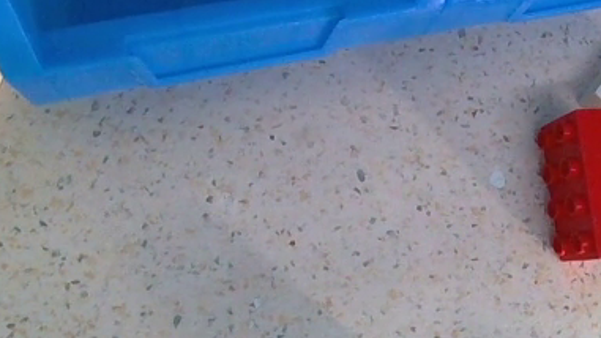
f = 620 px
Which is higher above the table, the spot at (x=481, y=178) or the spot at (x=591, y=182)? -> spot at (x=591, y=182)
